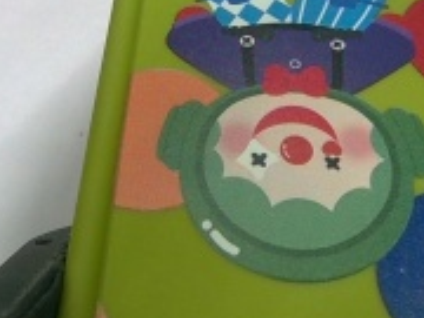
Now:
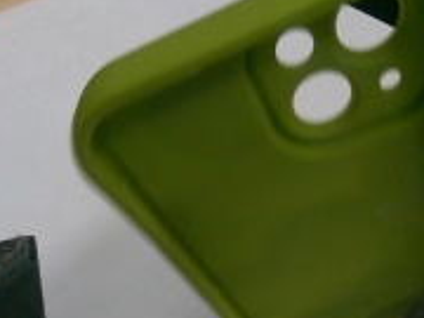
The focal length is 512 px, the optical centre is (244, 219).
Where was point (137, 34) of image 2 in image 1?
out of view
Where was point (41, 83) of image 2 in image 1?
out of view
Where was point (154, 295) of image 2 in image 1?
hidden
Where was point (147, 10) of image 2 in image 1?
out of view
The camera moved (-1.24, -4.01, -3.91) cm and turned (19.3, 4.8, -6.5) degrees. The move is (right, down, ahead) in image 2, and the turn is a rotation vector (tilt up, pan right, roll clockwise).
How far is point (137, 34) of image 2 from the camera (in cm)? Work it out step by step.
Match in image 1: out of view, so can't triangulate
Estimated depth ≈ 37.8 cm
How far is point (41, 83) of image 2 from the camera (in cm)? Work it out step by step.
Match in image 1: out of view, so can't triangulate
Estimated depth ≈ 32.2 cm
